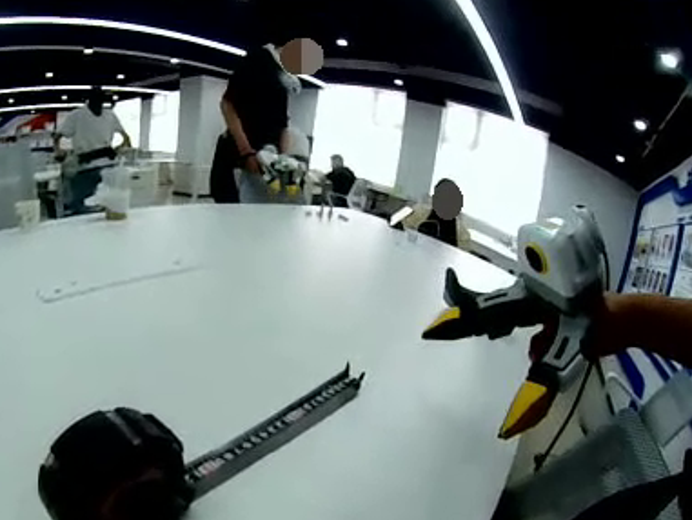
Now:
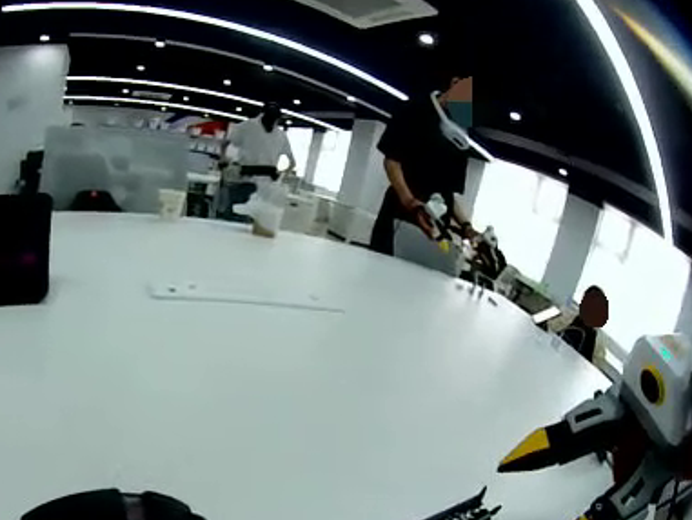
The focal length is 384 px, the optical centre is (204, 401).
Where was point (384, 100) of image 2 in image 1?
[208, 56]
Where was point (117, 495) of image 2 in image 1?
[101, 414]
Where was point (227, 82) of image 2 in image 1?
[49, 74]
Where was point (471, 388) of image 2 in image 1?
[327, 297]
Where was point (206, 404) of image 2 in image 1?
[118, 367]
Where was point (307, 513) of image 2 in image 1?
[217, 415]
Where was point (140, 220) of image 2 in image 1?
[5, 237]
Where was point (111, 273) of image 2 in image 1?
[1, 292]
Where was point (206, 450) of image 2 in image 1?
[130, 397]
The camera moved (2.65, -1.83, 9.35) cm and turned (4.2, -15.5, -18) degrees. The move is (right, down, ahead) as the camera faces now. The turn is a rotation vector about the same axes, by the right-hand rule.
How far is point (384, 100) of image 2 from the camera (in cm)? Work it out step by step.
Match in image 1: (208, 56)
Lens distortion: too large to triangulate
Estimated depth ≈ 412.4 cm
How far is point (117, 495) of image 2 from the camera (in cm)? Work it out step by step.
Match in image 1: (101, 414)
Lens distortion: small
With the camera's turn undone = (101, 414) rotated by (-4.2, 15.5, 18) degrees = (202, 426)
Shift in x = 202 − 117 = 85 px
Pixels from centre = 202 − 204 = -2 px
Depth = (focal length × move right − pixels from centre × move ahead) / shift = (384 × 2.65 − (-2) × 9.35) / 85 = (1017.6 − (-18.7)) / 85 = 1036.3 / 85 = 12.2 cm
